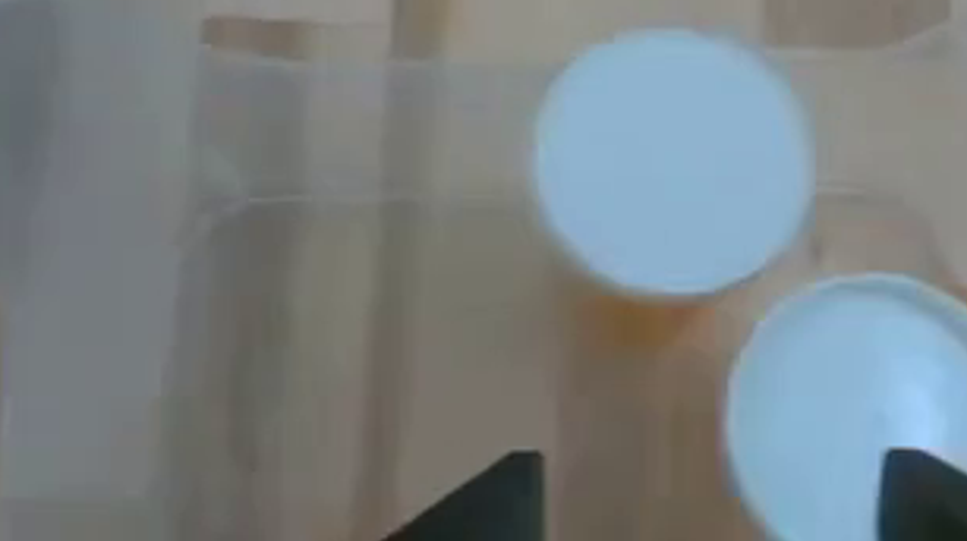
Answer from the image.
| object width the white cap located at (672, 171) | 4.4 cm. |
